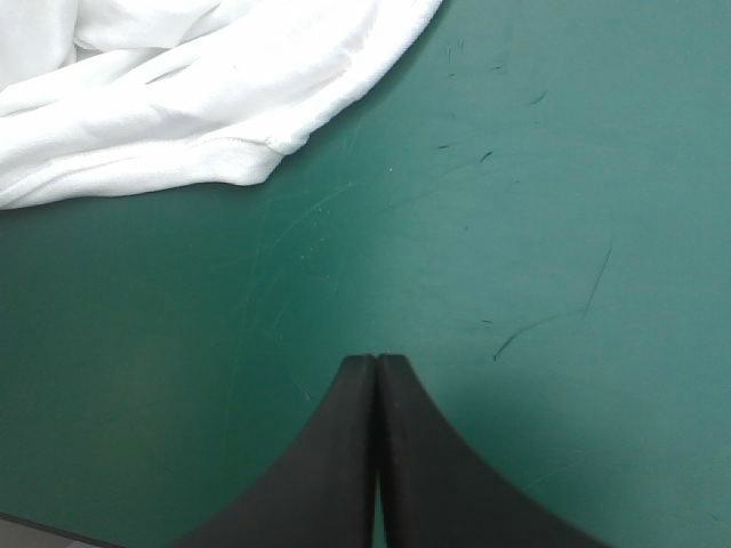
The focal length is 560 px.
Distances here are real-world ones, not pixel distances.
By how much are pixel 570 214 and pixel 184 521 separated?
19.7 cm

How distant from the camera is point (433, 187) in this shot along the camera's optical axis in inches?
9.51

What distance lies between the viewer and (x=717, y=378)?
0.201 m

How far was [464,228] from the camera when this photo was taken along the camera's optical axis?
0.234 m

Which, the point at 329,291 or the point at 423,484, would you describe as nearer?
the point at 423,484

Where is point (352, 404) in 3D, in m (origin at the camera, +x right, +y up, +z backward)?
(-0.002, -0.027, -0.095)

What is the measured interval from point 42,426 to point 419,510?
24.1 centimetres

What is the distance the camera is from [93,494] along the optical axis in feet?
0.780

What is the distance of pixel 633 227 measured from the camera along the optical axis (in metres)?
0.220

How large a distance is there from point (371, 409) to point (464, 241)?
0.144 meters

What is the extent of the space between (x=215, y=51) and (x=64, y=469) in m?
0.198

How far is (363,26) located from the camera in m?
0.253

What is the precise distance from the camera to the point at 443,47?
25.7 cm

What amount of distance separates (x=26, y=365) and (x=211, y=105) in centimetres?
14.6

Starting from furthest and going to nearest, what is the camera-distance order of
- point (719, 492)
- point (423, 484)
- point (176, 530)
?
point (176, 530) > point (719, 492) > point (423, 484)

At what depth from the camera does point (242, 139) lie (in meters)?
0.252

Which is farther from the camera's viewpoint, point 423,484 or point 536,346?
point 536,346

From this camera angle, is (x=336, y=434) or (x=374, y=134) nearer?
(x=336, y=434)

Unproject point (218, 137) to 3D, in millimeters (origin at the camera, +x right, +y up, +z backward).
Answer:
(-67, 50, -259)

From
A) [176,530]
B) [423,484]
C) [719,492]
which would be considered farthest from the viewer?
[176,530]

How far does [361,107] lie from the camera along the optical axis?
259mm

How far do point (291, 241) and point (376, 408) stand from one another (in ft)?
0.510

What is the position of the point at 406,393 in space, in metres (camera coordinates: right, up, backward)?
(0.007, -0.026, -0.099)
